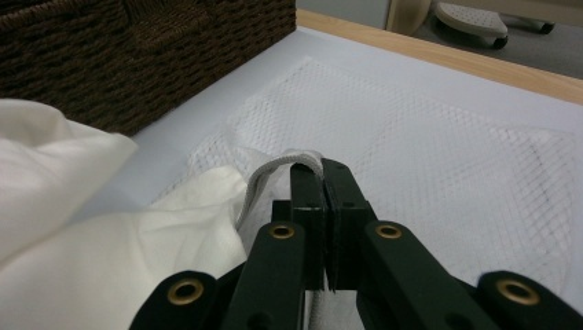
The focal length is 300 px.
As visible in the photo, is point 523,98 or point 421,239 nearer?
point 421,239

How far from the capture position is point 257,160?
0.829 ft

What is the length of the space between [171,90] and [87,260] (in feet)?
0.575

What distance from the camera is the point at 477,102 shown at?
292 millimetres

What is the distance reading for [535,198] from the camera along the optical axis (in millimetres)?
214

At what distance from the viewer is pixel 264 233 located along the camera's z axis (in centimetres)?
7.0

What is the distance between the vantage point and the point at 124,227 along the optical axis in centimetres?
19.7

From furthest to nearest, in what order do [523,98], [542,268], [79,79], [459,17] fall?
[459,17] > [523,98] > [79,79] > [542,268]

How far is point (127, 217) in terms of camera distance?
0.203 metres

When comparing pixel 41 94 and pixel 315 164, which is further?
pixel 41 94

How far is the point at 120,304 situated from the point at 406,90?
11.96 inches

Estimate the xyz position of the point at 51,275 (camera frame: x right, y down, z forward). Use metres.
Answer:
(-0.138, 0.064, 0.171)

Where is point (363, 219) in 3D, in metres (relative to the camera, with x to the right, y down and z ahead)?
(0.019, 0.014, 0.078)

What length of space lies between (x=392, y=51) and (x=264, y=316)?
393 millimetres

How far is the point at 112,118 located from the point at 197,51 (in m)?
0.105

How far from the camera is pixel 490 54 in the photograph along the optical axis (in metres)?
1.424

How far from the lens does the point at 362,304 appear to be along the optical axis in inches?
2.87

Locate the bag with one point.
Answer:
(278,165)
